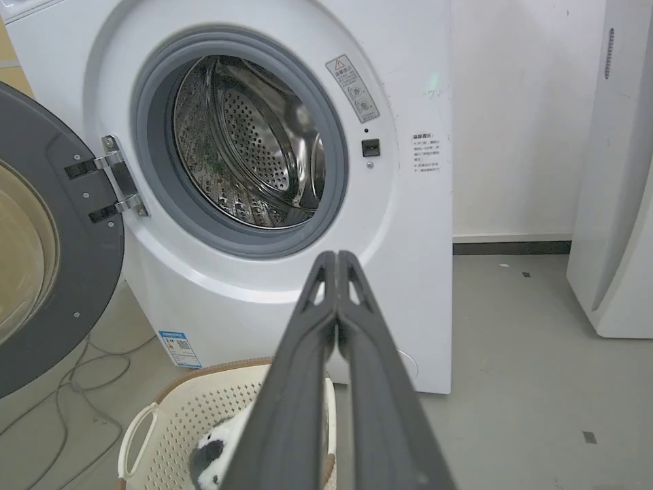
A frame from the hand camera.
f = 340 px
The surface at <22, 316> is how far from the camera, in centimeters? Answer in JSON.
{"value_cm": 46.4}

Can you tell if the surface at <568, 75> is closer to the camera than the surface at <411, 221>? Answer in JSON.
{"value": false}

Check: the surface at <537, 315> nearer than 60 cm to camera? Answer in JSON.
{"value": false}

